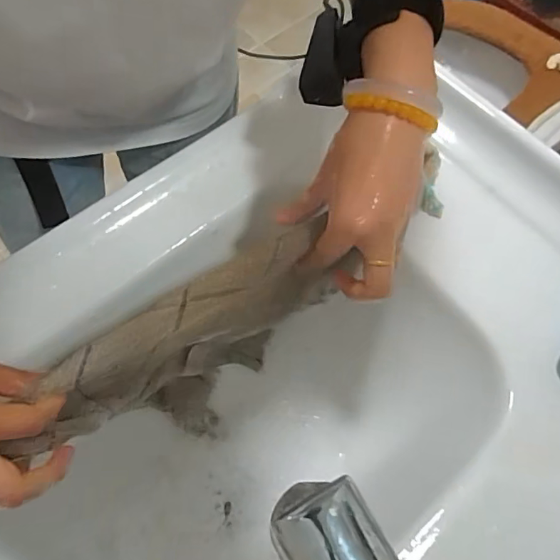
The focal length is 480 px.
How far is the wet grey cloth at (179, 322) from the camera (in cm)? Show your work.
Opposite edges: (19, 464), (357, 252)
Real size ≈ 32.6 cm
Size in pixels = √((357 - 19)² + (464 - 252)²) = 399 px
Distance = focal length × real size / size in pixels = 480 × 32.6 / 399 = 39.2 cm
